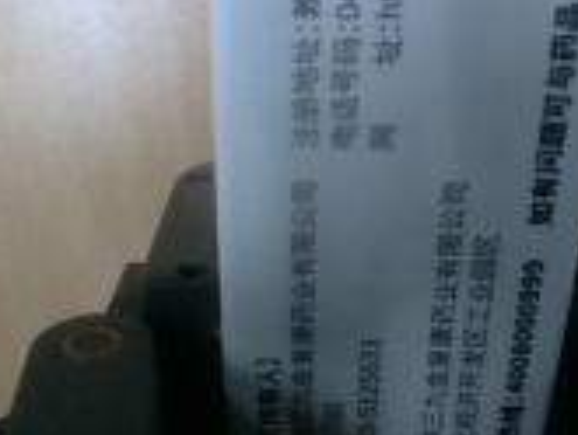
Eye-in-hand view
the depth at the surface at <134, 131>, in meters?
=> 0.190 m
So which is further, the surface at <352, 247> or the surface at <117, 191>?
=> The surface at <117, 191>
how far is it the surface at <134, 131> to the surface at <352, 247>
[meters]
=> 0.131 m
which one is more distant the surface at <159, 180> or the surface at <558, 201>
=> The surface at <159, 180>
